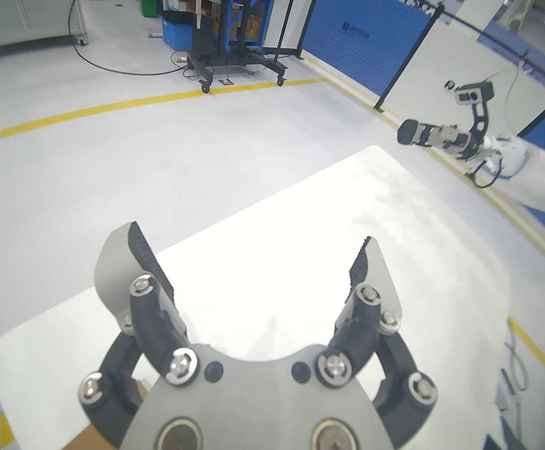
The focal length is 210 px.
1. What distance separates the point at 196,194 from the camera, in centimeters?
About 115.8 cm.
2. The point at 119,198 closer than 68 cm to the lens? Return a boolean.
False
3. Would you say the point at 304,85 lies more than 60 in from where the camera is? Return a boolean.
True
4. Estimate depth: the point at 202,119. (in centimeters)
About 157.2 cm.
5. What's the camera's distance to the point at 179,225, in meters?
About 1.025 m.
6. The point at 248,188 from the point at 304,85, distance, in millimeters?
About 2072 mm.
